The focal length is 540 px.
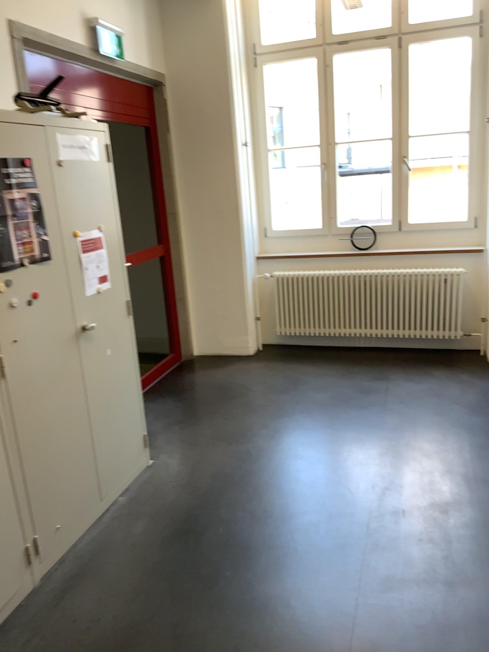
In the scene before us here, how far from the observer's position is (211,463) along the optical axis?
3.12 metres

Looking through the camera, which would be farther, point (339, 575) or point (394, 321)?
point (394, 321)

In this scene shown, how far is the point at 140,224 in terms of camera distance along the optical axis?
4977 mm

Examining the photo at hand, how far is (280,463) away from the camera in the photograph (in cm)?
307

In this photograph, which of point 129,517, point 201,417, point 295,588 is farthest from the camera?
point 201,417

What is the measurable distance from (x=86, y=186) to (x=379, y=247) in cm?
297

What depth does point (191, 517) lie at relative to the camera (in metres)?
2.63

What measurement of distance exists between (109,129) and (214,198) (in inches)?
39.8

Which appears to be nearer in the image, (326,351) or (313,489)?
(313,489)

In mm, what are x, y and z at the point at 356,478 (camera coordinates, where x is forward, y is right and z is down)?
(2863, 595, 841)

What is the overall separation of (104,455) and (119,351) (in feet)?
1.82

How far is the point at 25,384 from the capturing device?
2.22 m

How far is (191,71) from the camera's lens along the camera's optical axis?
4.47 m

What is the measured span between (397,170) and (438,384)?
1.95 meters

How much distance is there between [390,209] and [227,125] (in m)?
1.61

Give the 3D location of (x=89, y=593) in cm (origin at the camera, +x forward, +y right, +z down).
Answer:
(219, -62, 110)

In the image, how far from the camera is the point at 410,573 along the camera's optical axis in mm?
2174

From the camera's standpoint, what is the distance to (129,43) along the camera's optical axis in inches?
157

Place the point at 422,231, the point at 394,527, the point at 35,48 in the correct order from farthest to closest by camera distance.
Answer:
the point at 422,231
the point at 35,48
the point at 394,527

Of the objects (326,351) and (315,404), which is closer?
(315,404)

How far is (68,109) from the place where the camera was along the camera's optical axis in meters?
3.40

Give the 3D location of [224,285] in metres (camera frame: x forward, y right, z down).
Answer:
(4.89, -0.17, -0.30)

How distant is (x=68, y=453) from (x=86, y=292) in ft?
2.49
